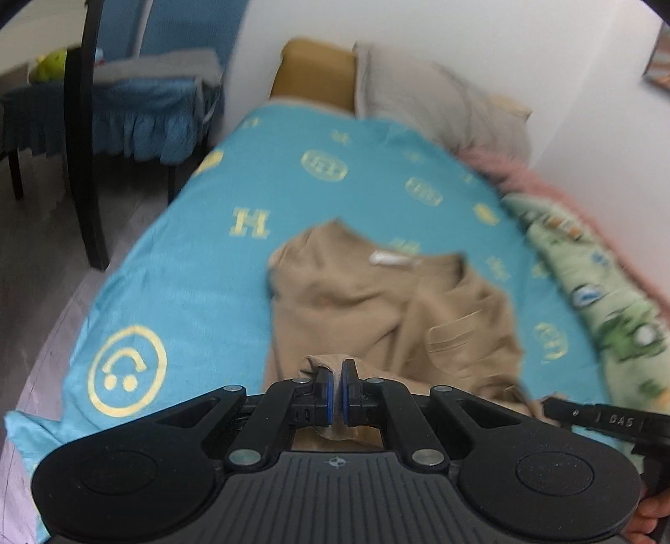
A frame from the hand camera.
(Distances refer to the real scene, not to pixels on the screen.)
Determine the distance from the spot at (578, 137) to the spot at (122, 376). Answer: 150.7 cm.
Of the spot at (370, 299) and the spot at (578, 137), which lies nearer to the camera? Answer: The spot at (370, 299).
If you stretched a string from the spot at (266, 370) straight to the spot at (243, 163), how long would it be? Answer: 34.3 cm.
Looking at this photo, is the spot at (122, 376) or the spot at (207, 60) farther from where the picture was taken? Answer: The spot at (207, 60).
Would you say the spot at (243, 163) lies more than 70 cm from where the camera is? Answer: No.
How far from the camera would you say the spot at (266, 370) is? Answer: 21.7 cm.
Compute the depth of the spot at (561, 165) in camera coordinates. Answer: 98.0 cm.
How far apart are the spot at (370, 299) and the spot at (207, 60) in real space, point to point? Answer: 97.0 cm.
